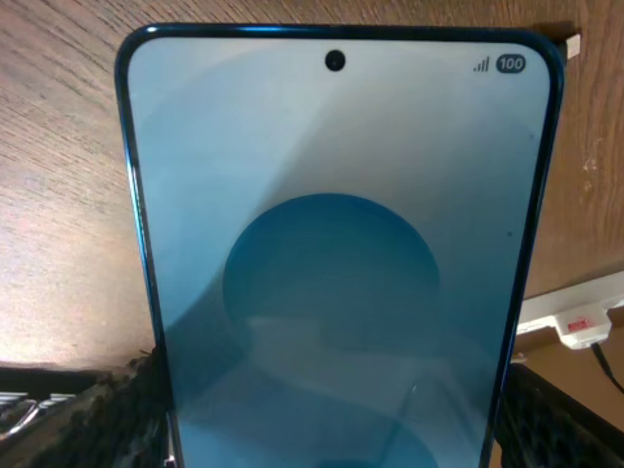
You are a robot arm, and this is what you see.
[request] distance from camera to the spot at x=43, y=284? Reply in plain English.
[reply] 25.9 centimeters, roughly.
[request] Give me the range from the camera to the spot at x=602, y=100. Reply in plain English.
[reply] The camera is 18.3 centimeters from the spot at x=602, y=100.
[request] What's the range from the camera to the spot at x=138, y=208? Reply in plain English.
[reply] Estimated at 7.6 centimeters.
